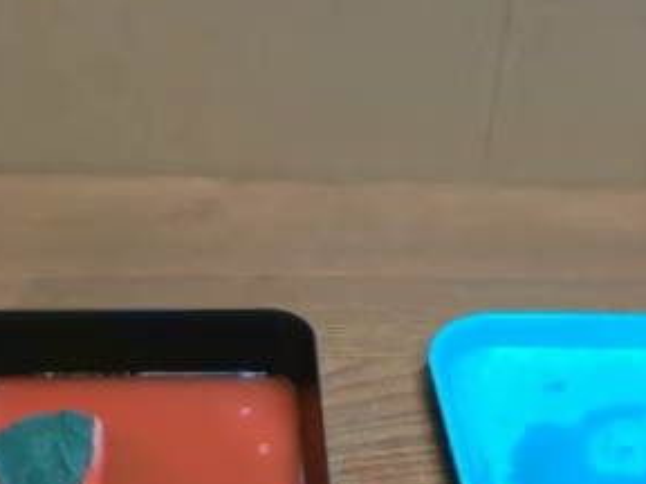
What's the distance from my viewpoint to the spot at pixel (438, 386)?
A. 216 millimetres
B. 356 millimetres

B

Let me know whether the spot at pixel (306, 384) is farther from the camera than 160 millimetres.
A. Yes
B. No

A

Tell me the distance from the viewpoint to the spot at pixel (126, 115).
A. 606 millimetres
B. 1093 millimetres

A

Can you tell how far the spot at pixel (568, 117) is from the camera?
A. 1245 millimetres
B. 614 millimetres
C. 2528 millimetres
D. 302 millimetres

B

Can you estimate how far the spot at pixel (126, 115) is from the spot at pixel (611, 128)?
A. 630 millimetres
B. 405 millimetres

B

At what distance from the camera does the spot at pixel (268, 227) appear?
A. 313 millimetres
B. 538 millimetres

B

